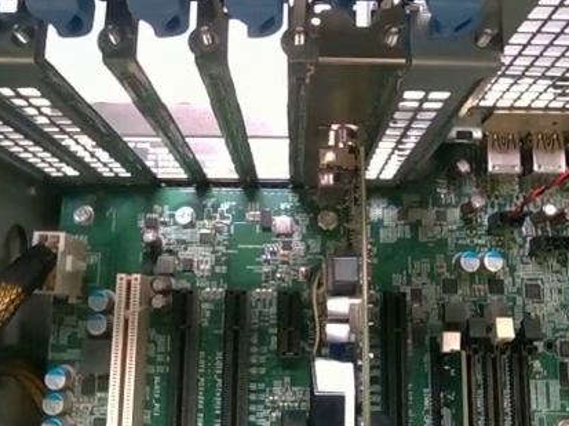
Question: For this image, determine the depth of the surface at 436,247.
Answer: 0.219 m

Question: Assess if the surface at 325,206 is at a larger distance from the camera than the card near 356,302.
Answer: yes

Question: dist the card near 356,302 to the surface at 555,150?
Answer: 0.115 m

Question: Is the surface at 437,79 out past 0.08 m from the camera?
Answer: yes

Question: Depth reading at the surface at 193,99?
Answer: 0.146 m

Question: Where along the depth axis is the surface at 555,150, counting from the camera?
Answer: 0.210 m

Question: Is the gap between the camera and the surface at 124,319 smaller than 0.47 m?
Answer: yes

